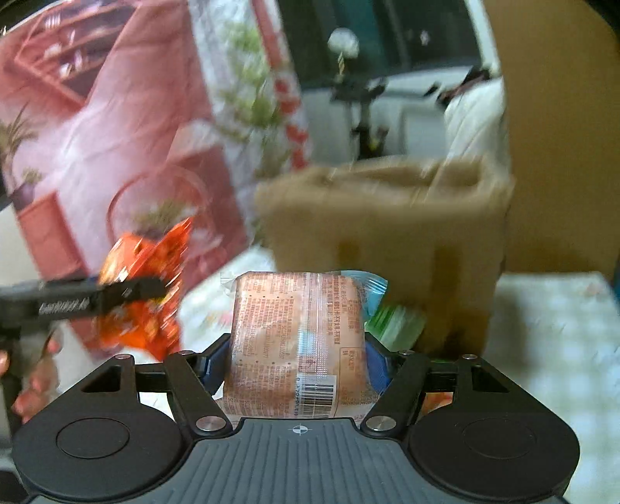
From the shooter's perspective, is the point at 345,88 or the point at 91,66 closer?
the point at 91,66

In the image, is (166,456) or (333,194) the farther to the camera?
(333,194)

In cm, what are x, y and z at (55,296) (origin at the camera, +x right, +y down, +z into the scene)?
(-15.9, 1.6, 13.8)

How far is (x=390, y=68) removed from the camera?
1.336 m

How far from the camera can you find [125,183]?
0.866m

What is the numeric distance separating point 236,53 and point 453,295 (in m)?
1.162

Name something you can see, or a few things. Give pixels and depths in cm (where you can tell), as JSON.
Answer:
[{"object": "box", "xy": [388, 232], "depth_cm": 29.0}, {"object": "green snack bag", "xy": [395, 322], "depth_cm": 28.8}, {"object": "pink-orange wrapped packet", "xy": [298, 333], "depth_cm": 12.9}, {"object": "table", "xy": [562, 330]}, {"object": "orange bag", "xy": [140, 329], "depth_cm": 19.9}]

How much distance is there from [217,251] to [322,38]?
1554 millimetres

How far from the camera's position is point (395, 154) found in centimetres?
149.5

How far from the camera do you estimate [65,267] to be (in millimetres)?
809

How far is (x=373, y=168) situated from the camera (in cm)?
46.5

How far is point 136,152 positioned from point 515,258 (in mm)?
1232

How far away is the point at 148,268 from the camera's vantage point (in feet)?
0.676

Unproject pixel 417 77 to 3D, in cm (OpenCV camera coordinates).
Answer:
(57.7, -95.1, 111.0)

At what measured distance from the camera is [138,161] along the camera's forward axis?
34.18 inches

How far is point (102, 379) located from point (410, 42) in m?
1.778

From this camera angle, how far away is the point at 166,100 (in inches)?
33.04

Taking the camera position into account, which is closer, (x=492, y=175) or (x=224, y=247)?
(x=492, y=175)
